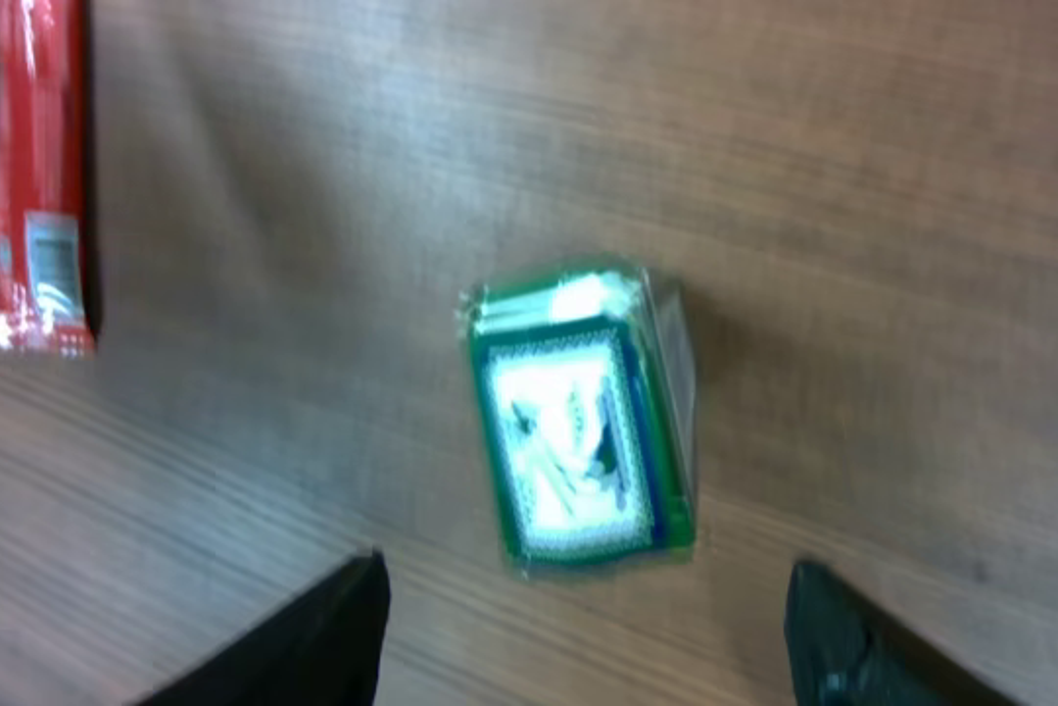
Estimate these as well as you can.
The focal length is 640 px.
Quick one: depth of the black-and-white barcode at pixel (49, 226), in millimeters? Approximately 204 millimeters.
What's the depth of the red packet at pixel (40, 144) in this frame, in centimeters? Close to 20.3 centimeters.
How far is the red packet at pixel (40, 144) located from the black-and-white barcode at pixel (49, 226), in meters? It's about 0.026 meters.
